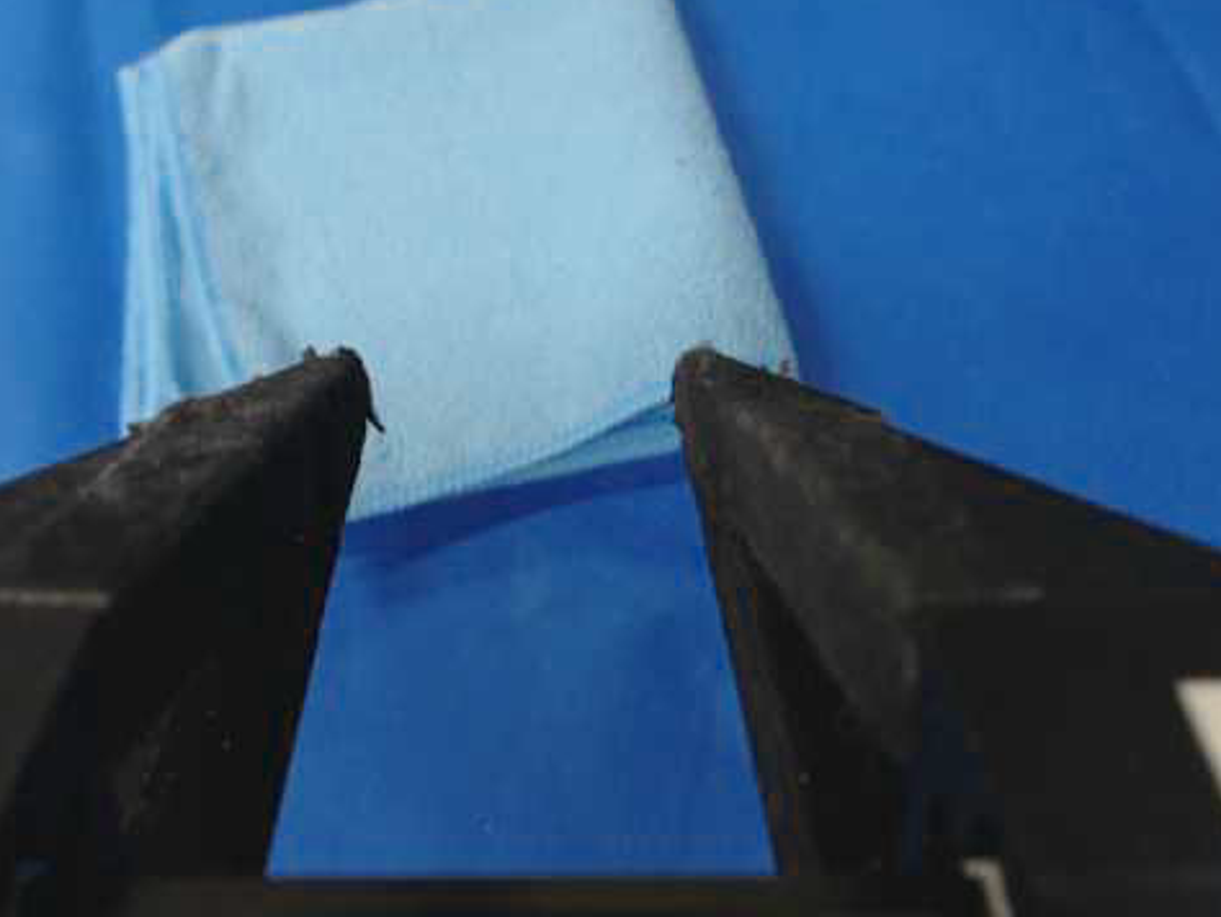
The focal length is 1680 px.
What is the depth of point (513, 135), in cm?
41.3
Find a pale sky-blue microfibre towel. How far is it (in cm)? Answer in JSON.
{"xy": [462, 181], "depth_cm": 40.5}
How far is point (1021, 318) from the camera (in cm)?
37.4
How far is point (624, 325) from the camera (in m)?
0.37
